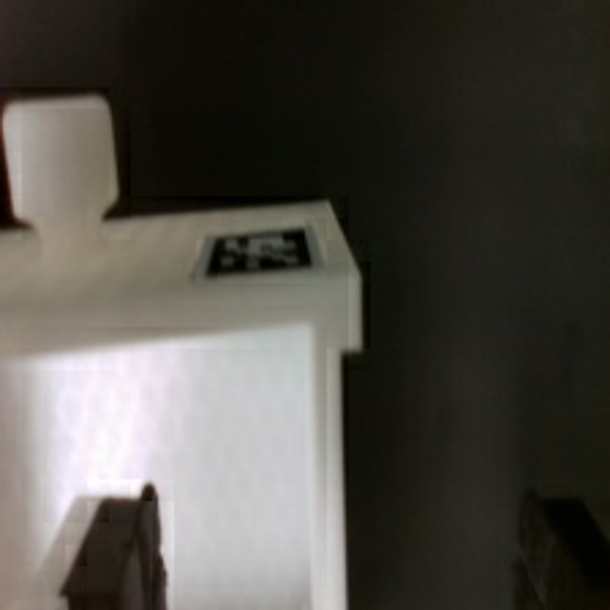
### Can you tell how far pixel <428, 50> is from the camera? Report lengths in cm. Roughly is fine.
The depth is 11cm.

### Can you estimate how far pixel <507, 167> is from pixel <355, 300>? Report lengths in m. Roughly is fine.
Around 0.07m.

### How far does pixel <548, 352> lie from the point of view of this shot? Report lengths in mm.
That's 127mm.

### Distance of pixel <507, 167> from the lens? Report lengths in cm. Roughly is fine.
Maybe 12cm.

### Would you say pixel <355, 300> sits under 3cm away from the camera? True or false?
False

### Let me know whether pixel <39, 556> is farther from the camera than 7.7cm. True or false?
True

